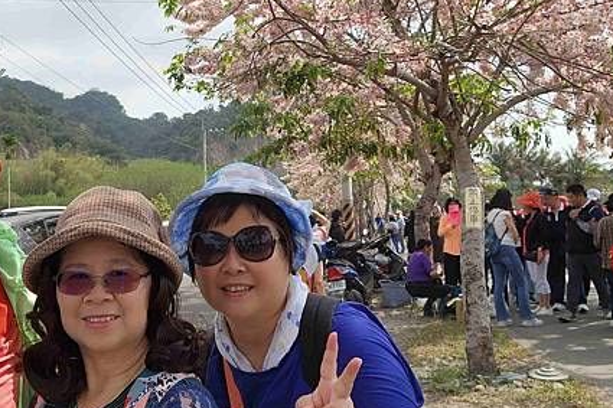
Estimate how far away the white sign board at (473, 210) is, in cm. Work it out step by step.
Opposite edges: (472, 186), (474, 228)
Actual size: about 37.9 cm
Size in pixels = sqrt((474 - 472)^2 + (228 - 186)^2) = 42 px
Focal length: about 750 px
Depth = focal length * actual size / size in pixels = 750 * 37.9 / 42 = 676.8 cm
